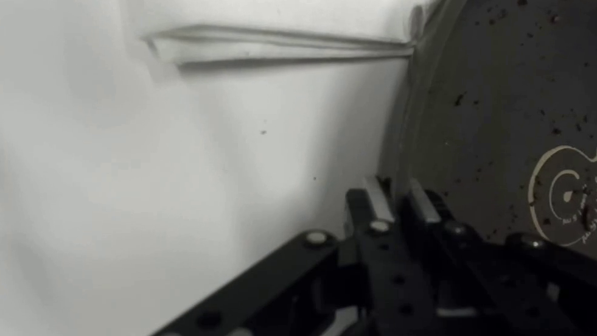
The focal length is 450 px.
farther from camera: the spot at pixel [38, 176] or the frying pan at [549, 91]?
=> That would be the frying pan at [549, 91].
